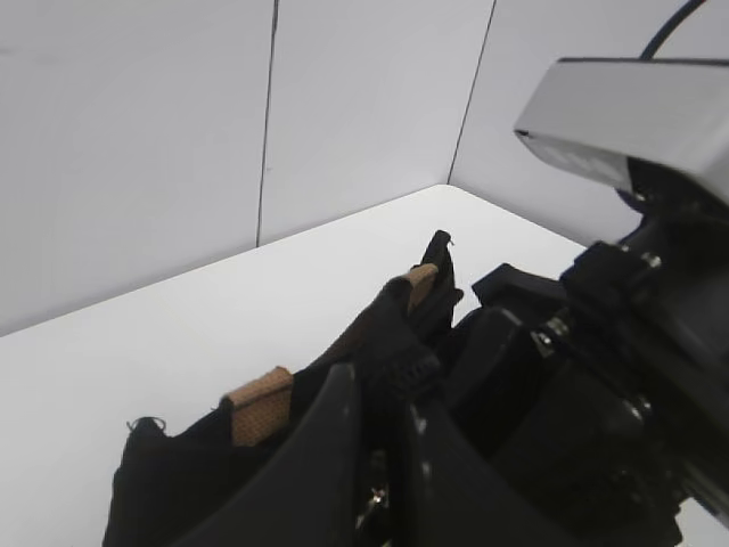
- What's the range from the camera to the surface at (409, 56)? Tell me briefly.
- Around 27.1 in.
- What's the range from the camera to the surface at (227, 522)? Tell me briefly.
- Around 2.6 in.
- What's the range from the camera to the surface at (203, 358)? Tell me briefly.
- Around 18.3 in.
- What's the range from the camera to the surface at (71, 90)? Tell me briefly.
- Around 16.2 in.
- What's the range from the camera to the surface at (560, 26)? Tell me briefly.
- Around 29.4 in.
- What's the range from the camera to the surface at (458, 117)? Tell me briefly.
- Around 33.4 in.
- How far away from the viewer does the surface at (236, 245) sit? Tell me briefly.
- Its depth is about 24.2 in.
